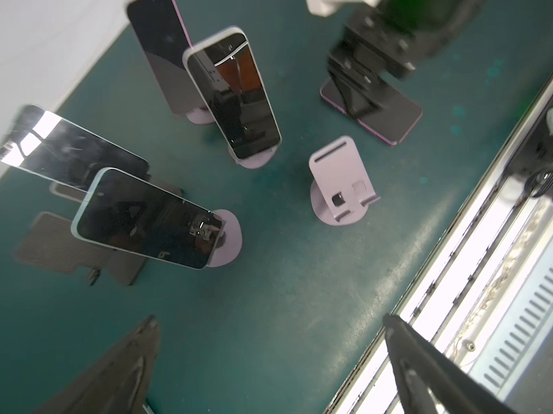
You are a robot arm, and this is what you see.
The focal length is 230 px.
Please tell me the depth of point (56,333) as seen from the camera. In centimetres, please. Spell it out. Thirty-nine centimetres
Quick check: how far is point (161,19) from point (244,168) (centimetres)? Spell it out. Twenty-two centimetres
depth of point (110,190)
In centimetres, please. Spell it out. Twenty-three centimetres
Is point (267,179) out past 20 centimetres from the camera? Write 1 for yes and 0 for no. 1
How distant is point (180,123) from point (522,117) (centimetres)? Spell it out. Fifty-three centimetres
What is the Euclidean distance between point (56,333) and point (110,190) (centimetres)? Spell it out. Thirty-four centimetres
